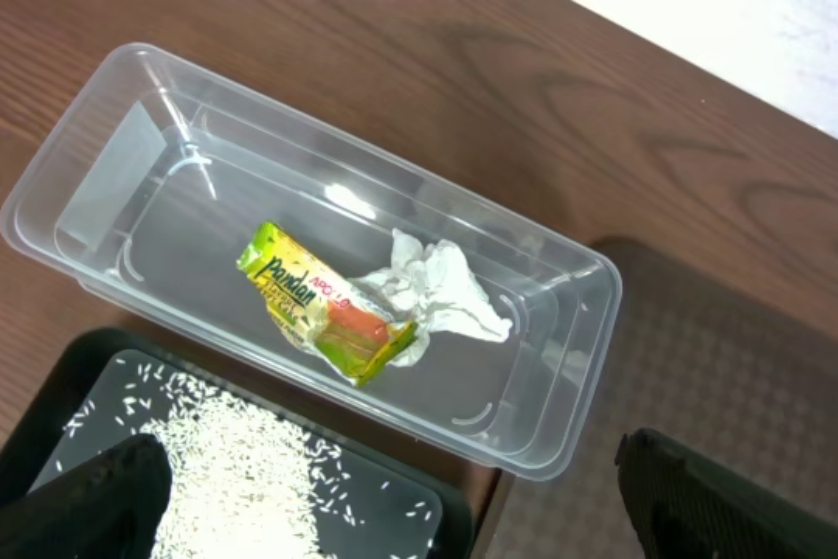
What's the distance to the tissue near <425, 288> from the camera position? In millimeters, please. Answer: About 339mm.
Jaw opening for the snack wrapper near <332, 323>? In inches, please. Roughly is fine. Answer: About 2in.
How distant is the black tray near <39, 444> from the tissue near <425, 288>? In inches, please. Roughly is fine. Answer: About 10in.
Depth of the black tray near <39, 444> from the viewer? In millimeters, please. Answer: About 307mm.
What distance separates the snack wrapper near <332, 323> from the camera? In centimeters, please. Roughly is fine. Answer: About 34cm.
